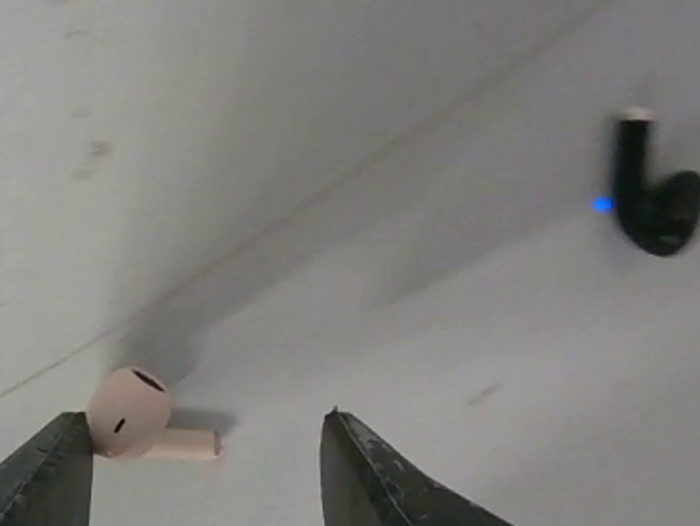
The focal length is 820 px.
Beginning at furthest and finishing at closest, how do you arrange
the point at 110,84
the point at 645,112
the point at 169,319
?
the point at 645,112 → the point at 169,319 → the point at 110,84

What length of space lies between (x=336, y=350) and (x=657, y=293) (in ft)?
0.258

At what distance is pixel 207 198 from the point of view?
14.6 centimetres

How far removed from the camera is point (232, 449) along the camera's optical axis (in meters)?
0.171

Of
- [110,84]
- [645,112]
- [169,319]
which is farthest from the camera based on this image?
[645,112]

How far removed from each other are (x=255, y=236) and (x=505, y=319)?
0.063 metres

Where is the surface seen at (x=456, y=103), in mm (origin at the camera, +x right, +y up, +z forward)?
(19, 29, 159)

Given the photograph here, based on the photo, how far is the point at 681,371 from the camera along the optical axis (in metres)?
0.216

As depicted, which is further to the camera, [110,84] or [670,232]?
[670,232]

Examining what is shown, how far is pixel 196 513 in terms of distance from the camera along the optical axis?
0.175 meters

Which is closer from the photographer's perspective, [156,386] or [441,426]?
[156,386]

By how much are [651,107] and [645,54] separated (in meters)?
0.011

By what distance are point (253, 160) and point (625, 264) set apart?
3.61 inches

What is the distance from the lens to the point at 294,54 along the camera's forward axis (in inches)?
5.59

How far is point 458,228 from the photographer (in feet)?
0.561

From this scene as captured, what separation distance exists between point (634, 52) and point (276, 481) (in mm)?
113

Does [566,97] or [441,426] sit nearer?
[566,97]

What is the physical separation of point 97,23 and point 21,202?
1.25 inches

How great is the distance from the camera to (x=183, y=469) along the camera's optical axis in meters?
0.168

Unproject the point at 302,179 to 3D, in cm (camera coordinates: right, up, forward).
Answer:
(-0.9, 1.5, 15.2)

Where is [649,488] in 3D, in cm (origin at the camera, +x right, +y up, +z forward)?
(8.0, -6.2, 23.2)

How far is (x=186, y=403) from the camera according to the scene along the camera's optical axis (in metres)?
0.162

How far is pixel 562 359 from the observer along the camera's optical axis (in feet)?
0.649
